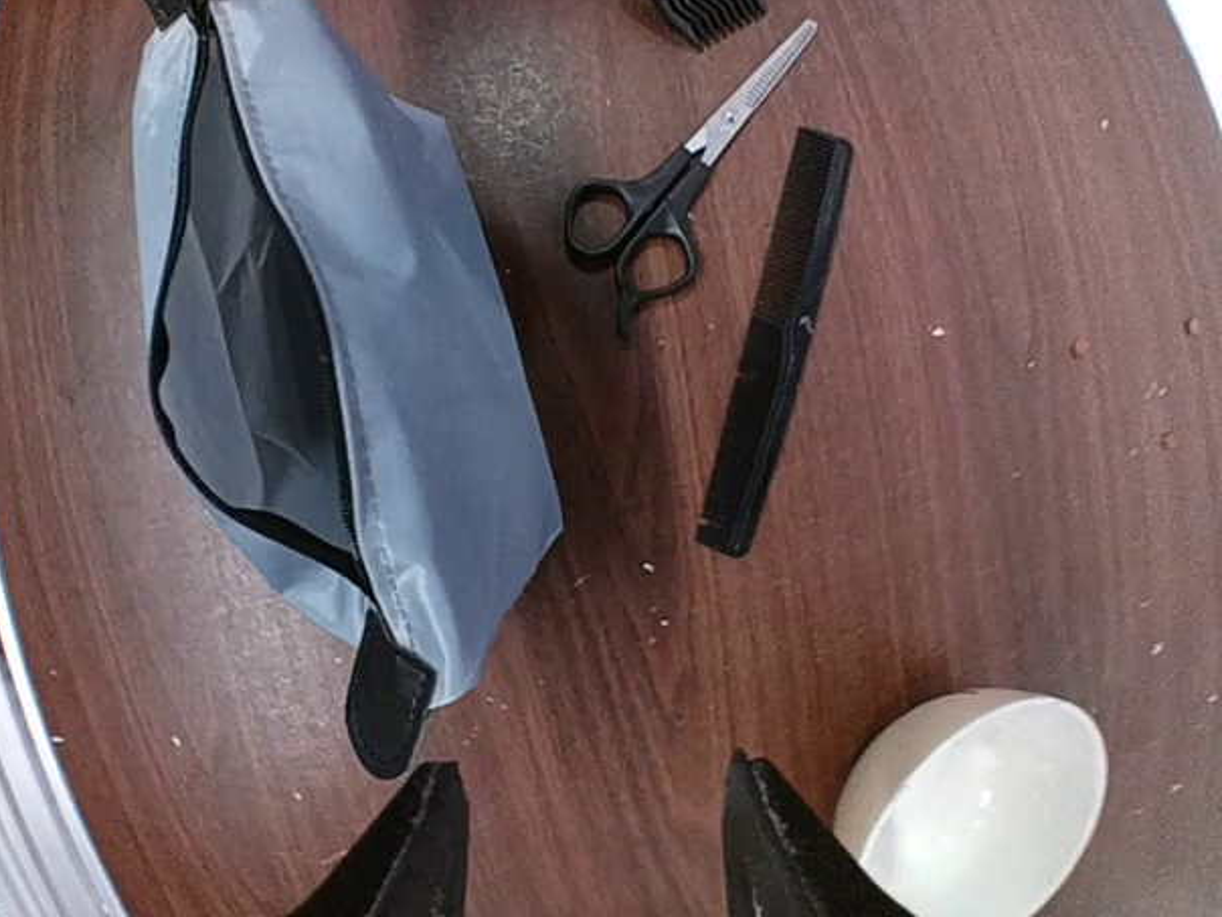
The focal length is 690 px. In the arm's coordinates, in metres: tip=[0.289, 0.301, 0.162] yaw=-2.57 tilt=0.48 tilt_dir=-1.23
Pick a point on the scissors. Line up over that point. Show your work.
Scissors: pixel (652, 203)
Where the gripper would land: (546, 603)
Gap right in the picture ~ 0.041 m
Gap up in the picture ~ 0.143 m
Picture right, in the arm's axes = (cos(yaw), sin(yaw)) = (cos(-2.57), sin(-2.57)) = (-0.841, -0.541)
Picture up, in the arm's axes = (-sin(yaw), cos(yaw)) = (0.541, -0.841)
Move = gap right * picture right + gap up * picture up = 0.041 * (-0.841, -0.541) + 0.143 * (0.541, -0.841) = (0.043, -0.142) m
New position = tip + move = (0.289, 0.301) + (0.043, -0.142) = (0.332, 0.159) m
Distance to move = sqrt(0.043**2 + (-0.142)**2) = 0.148 m
Lined up before the move (within 0.02 m)? 0.148 >= 0.02, so no
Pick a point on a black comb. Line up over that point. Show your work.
Black comb: pixel (779, 339)
Where the gripper would land: (546, 603)
Gap right in the picture ~ 0.088 m
Gap up in the picture ~ 0.094 m
Picture right, in the arm's axes = (cos(yaw), sin(yaw)) = (cos(-2.57), sin(-2.57)) = (-0.841, -0.541)
Picture up, in the arm's axes = (-sin(yaw), cos(yaw)) = (0.541, -0.841)
Move = gap right * picture right + gap up * picture up = 0.088 * (-0.841, -0.541) + 0.094 * (0.541, -0.841) = (-0.023, -0.127) m
New position = tip + move = (0.289, 0.301) + (-0.023, -0.127) = (0.266, 0.174) m
Distance to move = sqrt((-0.023)**2 + (-0.127)**2) = 0.129 m
Lined up before the move (within 0.02 m)? 0.129 >= 0.02, so no
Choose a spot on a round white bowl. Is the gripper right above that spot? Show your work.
Round white bowl: pixel (972, 804)
Where the gripper would land: (546, 603)
Gap right in the picture ~ 0.182 m
Gap up in the picture ~ -0.107 m
Picture right, in the arm's axes = (cos(yaw), sin(yaw)) = (cos(-2.57), sin(-2.57)) = (-0.841, -0.541)
Picture up, in the arm's axes = (-sin(yaw), cos(yaw)) = (0.541, -0.841)
Move = gap right * picture right + gap up * picture up = 0.182 * (-0.841, -0.541) + (-0.107) * (0.541, -0.841) = (-0.211, -0.008) m
New position = tip + move = (0.289, 0.301) + (-0.211, -0.008) = (0.078, 0.293) m
Distance to move = sqrt((-0.211)**2 + (-0.008)**2) = 0.211 m
Lined up (within 0.02 m)? 0.211 >= 0.02, so no
